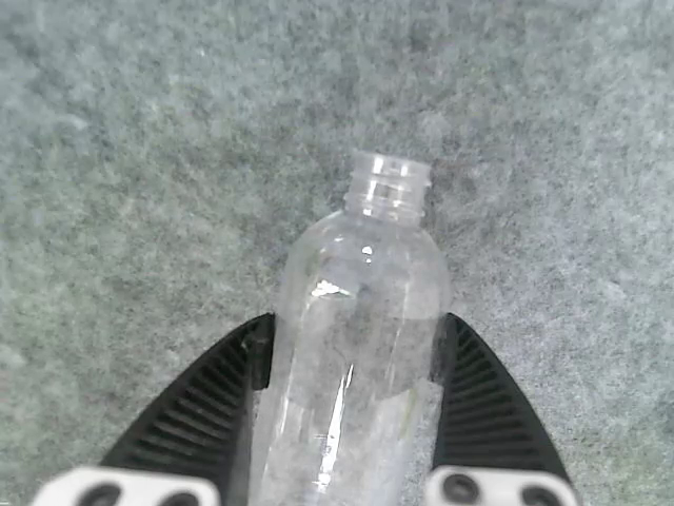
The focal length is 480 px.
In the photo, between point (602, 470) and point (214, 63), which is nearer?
point (214, 63)

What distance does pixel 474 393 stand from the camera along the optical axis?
0.100 meters

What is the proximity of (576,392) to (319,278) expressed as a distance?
102mm

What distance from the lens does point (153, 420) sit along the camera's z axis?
8.7 cm

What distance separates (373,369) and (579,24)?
0.113 m

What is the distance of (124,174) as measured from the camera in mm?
127

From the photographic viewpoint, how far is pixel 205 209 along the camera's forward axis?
132 mm

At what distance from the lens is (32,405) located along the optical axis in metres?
0.138

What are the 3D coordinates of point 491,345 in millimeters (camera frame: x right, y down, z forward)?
(51, 31, 156)

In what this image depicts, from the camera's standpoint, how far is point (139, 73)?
0.399 ft

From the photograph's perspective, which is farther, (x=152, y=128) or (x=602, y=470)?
(x=602, y=470)

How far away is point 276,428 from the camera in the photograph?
138mm

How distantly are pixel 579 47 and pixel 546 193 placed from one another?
4.1 centimetres

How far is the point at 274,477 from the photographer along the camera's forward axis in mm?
141

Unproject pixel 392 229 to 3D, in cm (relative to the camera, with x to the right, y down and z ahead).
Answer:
(1.6, -0.6, 13.0)

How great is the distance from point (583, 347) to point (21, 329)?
0.173m

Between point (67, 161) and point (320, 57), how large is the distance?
7.1 centimetres

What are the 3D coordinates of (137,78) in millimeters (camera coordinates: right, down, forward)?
(-50, -44, 122)

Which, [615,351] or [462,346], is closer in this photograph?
[462,346]

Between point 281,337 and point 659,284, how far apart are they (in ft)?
0.412

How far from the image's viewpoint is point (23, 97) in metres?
0.119
